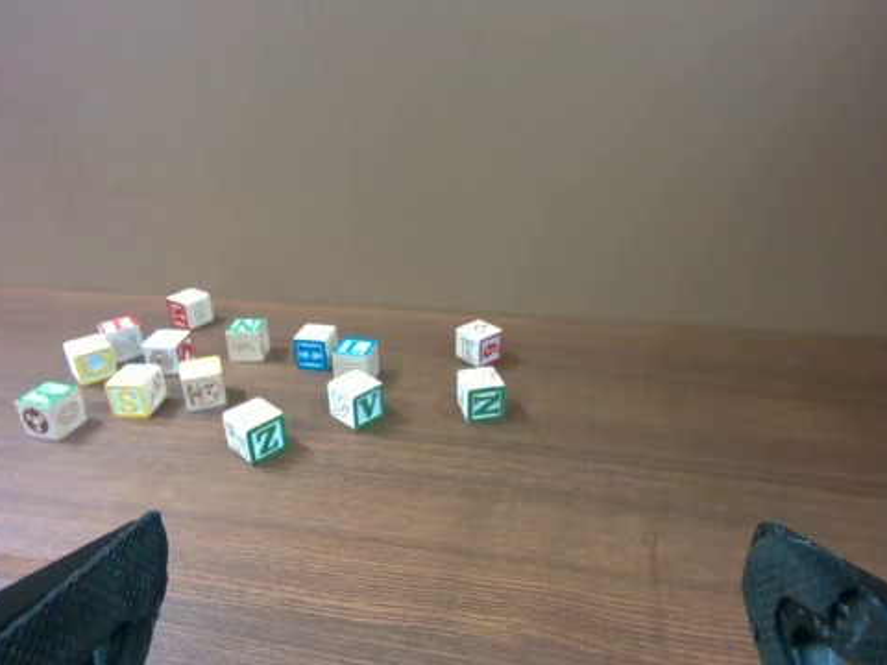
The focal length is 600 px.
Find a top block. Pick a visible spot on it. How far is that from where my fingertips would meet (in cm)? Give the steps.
Where the fingertips would meet: at (454, 551), depth ≈ 9.5 cm
Top block: at (189, 305), depth ≈ 59.4 cm
Forward = object depth − fingertip depth = 59.4 − 9.5 = 49.9 cm
Right of the fingertips ≈ -26.4 cm
Down from the fingertips ≈ -6.1 cm
Distance = √(forward² + right² + down²) = √(49.9² + (-26.4)² + (-6.1)²) = 56.8 cm
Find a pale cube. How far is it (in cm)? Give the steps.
Position in the image: (48, 407)
Edge pixels: (42, 383), (60, 437)
Apparent span = √((60 − 42)² + (437 − 383)²) = 57 px
Physical span ≈ 4.2 cm
Depth = focal length × physical span / apparent span = 600 × 4.2 / 57 = 44.2 cm
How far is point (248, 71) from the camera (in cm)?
56.8
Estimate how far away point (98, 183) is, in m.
0.639
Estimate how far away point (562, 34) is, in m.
0.519
